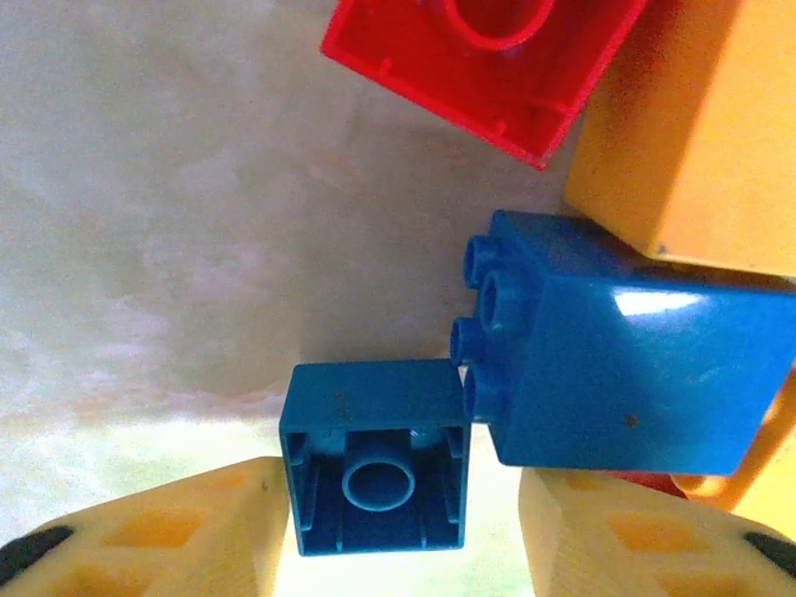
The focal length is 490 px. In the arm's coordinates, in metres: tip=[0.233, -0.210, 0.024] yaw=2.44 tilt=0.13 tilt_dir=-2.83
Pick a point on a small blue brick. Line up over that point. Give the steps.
Small blue brick: at (374, 454)
Spot straight below the gripper: (403, 450)
Offset right in the image ≈ -0.007 m
Offset up in the image ≈ 0.006 m
Image right, in the arm's axes = (cos(yaw), sin(yaw)) = (cos(2.44), sin(2.44)) = (-0.764, 0.645)
Image up, in the arm's axes = (-sin(yaw), cos(yaw)) = (-0.645, -0.764)
Move = offset right × image right + offset up × image up = -0.007 × (-0.764, 0.645) + 0.006 × (-0.645, -0.764) = (0.001, -0.009) m
Target = tip + move = (0.233, -0.210) + (0.001, -0.009) = (0.234, -0.219) m
Distance to move = √(0.001² + (-0.009)²) = 0.009 m
Lined up before the move (within 0.02 m)? 0.009 < 0.02, so yes
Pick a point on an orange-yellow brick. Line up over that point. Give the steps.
Orange-yellow brick: at (695, 138)
Spot straight below the gripper: (403, 450)
Offset right in the image ≈ 0.031 m
Offset up in the image ≈ 0.059 m
Image right, in the arm's axes = (cos(yaw), sin(yaw)) = (cos(2.44), sin(2.44)) = (-0.764, 0.645)
Image up, in the arm's axes = (-sin(yaw), cos(yaw)) = (-0.645, -0.764)
Move = offset right × image right + offset up × image up = 0.031 × (-0.764, 0.645) + 0.059 × (-0.645, -0.764) = (-0.062, -0.025) m
Target = tip + move = (0.233, -0.210) + (-0.062, -0.025) = (0.171, -0.235) m
Distance to move = √((-0.062)² + (-0.025)²) = 0.067 m
Lined up before the move (within 0.02 m)? 0.067 ≥ 0.02, so no
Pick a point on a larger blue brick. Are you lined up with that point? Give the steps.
Larger blue brick: at (623, 372)
Spot straight below the gripper: (403, 450)
Offset right in the image ≈ 0.029 m
Offset up in the image ≈ 0.028 m
Image right, in the arm's axes = (cos(yaw), sin(yaw)) = (cos(2.44), sin(2.44)) = (-0.764, 0.645)
Image up, in the arm's axes = (-sin(yaw), cos(yaw)) = (-0.645, -0.764)
Move = offset right × image right + offset up × image up = 0.029 × (-0.764, 0.645) + 0.028 × (-0.645, -0.764) = (-0.040, -0.003) m
Target = tip + move = (0.233, -0.210) + (-0.040, -0.003) = (0.193, -0.213) m
Distance to move = √((-0.040)² + (-0.003)²) = 0.040 m
Lined up (within 0.02 m)? 0.040 ≥ 0.02, so no
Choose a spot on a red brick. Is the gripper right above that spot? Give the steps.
Red brick: at (484, 62)
Spot straight below the gripper: (403, 450)
Offset right in the image ≈ 0.009 m
Offset up in the image ≈ 0.068 m
Image right, in the arm's axes = (cos(yaw), sin(yaw)) = (cos(2.44), sin(2.44)) = (-0.764, 0.645)
Image up, in the arm's axes = (-sin(yaw), cos(yaw)) = (-0.645, -0.764)
Move = offset right × image right + offset up × image up = 0.009 × (-0.764, 0.645) + 0.068 × (-0.645, -0.764) = (-0.051, -0.046) m
Target = tip + move = (0.233, -0.210) + (-0.051, -0.046) = (0.182, -0.256) m
Distance to move = √((-0.051)² + (-0.046)²) = 0.069 m
Lined up (within 0.02 m)? 0.069 ≥ 0.02, so no
